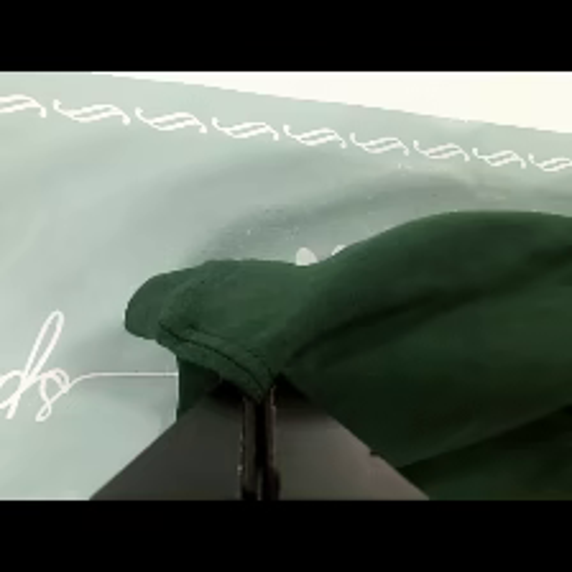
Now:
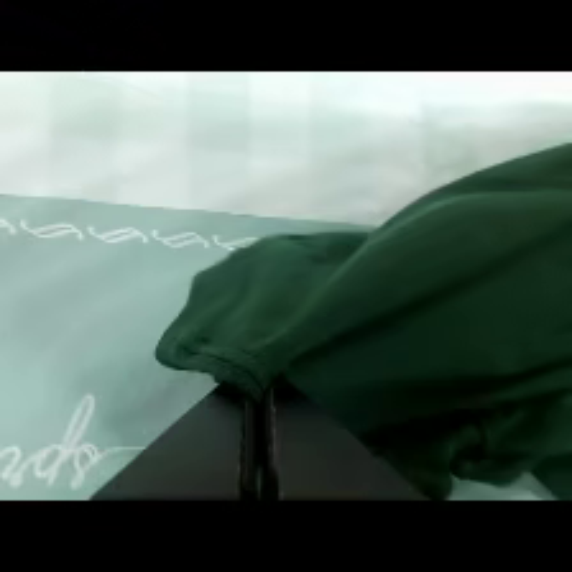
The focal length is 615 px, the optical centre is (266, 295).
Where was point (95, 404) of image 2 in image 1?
[64, 323]
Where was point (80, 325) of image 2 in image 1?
[44, 225]
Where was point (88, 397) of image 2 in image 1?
[55, 313]
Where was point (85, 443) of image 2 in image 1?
[53, 368]
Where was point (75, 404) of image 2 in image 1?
[39, 322]
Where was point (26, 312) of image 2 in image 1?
out of view
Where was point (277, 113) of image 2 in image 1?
out of view
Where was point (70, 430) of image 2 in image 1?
[34, 352]
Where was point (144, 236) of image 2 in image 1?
[125, 114]
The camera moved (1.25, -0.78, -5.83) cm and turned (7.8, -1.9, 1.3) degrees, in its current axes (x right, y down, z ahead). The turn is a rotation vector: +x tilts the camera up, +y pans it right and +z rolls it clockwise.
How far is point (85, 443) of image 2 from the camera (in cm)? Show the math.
Same point in image 1: (53, 368)
Lens distortion: small
Corrected for the turn = (53, 368) rotated by (-7.8, 1.9, -1.3) degrees = (73, 458)
Disparity in y = 458 - 443 = 15 px
Pixels from centre = 458 - 295 = 163 px
Depth = (focal length * move down - pixels from centre * move ahead) / disparity = (615 * (-0.78) - 163 * (-5.83)) / 15 = (-479.7 - (-950.29)) / 15 = 470.59 / 15 = 31.4 cm
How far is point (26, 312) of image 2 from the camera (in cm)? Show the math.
Same point in image 1: out of view, so can't triangulate
Depth by eye: about 31.6 cm
